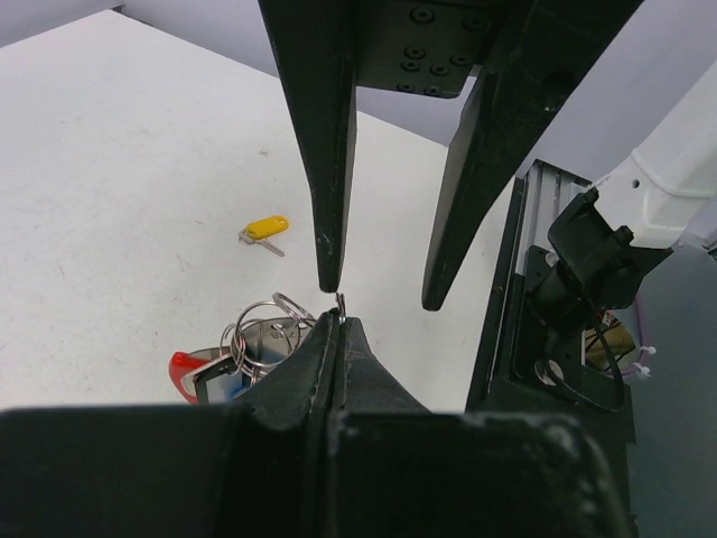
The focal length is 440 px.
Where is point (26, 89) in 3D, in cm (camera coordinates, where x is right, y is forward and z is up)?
(-40.2, 53.1, 22.5)

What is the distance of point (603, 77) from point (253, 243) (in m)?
0.505

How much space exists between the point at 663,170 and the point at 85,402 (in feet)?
1.506

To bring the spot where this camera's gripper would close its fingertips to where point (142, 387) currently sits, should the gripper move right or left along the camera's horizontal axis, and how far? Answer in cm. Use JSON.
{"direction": "left", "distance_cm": 16.0}

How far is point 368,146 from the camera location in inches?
24.14

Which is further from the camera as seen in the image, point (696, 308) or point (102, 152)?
point (696, 308)

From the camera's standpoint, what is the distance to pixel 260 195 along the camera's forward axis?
50.4cm

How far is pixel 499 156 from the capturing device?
11.4 cm

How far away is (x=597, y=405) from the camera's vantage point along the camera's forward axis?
414 millimetres

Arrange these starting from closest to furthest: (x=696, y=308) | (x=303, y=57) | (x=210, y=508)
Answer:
1. (x=210, y=508)
2. (x=303, y=57)
3. (x=696, y=308)

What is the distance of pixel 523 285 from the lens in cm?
50.0

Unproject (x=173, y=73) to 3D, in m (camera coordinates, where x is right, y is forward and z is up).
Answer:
(-0.262, 0.625, 0.287)

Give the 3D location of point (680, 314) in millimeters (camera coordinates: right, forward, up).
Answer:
(401, 538, -50)

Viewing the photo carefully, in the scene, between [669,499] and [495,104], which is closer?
[495,104]

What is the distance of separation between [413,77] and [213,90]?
554 mm

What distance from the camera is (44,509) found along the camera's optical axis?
0.030 metres

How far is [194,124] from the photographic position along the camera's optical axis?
0.559 meters

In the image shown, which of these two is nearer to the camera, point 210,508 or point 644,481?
point 210,508

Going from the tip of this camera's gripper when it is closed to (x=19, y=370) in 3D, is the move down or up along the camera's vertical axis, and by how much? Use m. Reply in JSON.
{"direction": "down", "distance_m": 0.055}

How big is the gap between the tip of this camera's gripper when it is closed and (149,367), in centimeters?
26.3

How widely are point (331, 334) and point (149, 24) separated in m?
0.853

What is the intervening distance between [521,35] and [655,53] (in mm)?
602

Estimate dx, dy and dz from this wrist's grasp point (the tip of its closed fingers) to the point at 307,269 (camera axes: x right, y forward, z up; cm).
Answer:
(-4.5, 30.1, 2.2)

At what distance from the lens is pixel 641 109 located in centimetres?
58.6

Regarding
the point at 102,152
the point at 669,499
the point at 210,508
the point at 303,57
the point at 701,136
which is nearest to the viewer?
the point at 210,508

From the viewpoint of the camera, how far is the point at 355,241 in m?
0.490

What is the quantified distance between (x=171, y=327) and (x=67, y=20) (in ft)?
1.924
